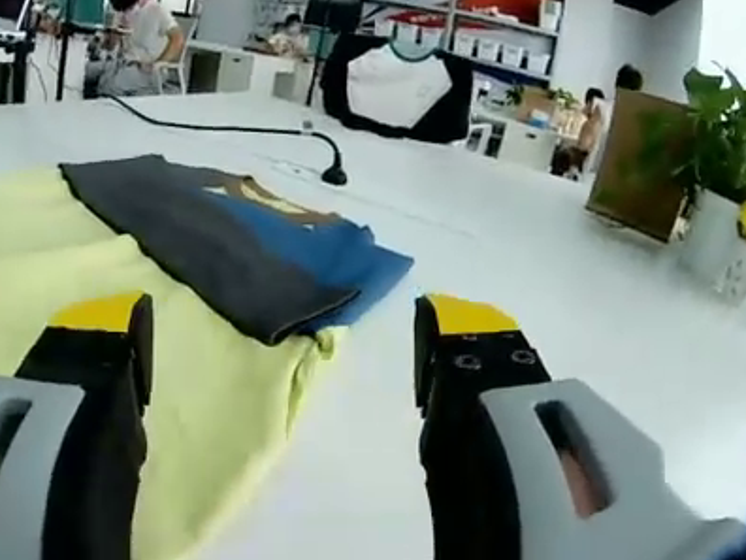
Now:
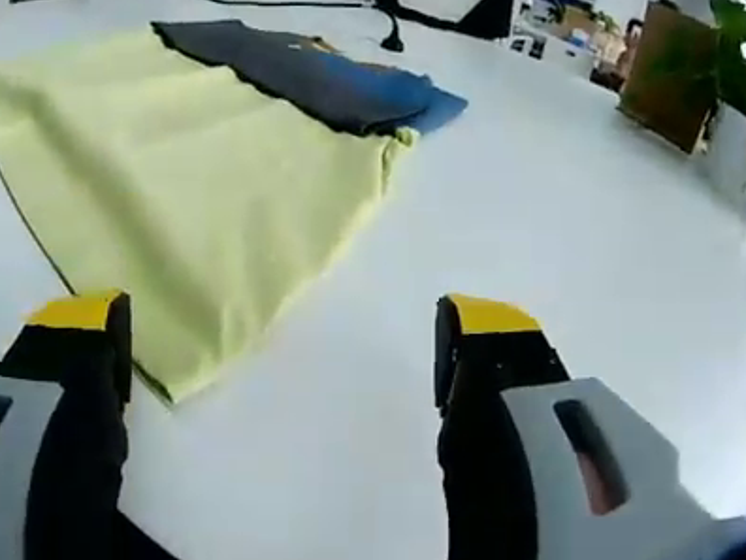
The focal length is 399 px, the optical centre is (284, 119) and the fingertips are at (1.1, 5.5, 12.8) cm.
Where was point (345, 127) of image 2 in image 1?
[254, 332]
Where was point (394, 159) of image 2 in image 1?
[308, 378]
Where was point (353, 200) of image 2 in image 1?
[241, 458]
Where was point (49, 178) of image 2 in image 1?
out of view
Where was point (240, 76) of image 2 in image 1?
[143, 251]
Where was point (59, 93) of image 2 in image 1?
out of view
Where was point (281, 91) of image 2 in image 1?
[187, 278]
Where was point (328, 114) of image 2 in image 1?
[236, 313]
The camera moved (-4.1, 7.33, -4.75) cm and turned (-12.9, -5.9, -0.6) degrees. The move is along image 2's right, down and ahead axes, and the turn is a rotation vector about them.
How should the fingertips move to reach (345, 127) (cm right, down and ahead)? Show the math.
In image 1: (254, 332)
Lens distortion: too large to triangulate
Depth by eye ~ 29.6 cm
Right of the camera = (x - centre x) * depth / focal length = (345 - 284) * 29.6 / 399 = 4.5 cm
Down from the camera = (y - centre y) * depth / focal length = (127 - 119) * 29.6 / 399 = 0.6 cm
Offset = (right, down, depth) - fingertips = (4.5, 0.6, 29.6) - (1.1, 5.5, 12.8) = (3.4, -4.9, 16.8) cm
Between the fingers? no
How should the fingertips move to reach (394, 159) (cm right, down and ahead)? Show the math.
In image 1: (308, 378)
Lens distortion: too large to triangulate
Depth by eye ~ 25.6 cm
Right of the camera ~ 7.3 cm
Down from the camera ~ 2.6 cm
Offset = (right, down, depth) - fingertips = (7.3, 2.6, 25.6) - (1.1, 5.5, 12.8) = (6.2, -2.9, 12.8) cm
Between the fingers? no
